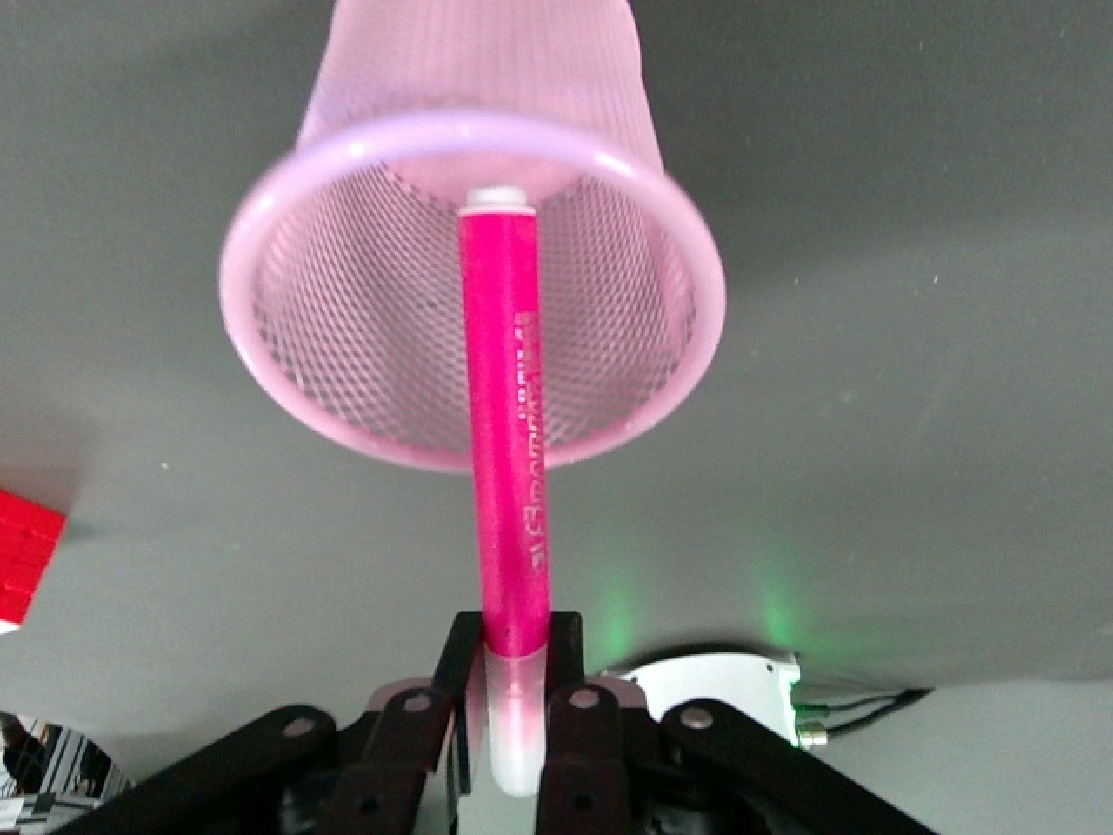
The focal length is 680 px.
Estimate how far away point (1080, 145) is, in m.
0.205
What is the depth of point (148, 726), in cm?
72.7
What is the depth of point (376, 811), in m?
0.084
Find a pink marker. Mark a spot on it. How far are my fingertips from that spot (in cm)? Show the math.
Where the fingertips would meet: at (519, 679), depth ≈ 16.4 cm
Pink marker: at (496, 218), depth ≈ 12.1 cm
Forward = object depth − fingertip depth = 12.1 − 16.4 = -4.3 cm
Right of the fingertips ≈ -0.1 cm
Down from the fingertips ≈ -9.9 cm
Straight-line distance = √(forward² + right² + down²) = √((-4.3)² + (-0.1)² + (-9.9)²) = 10.8 cm
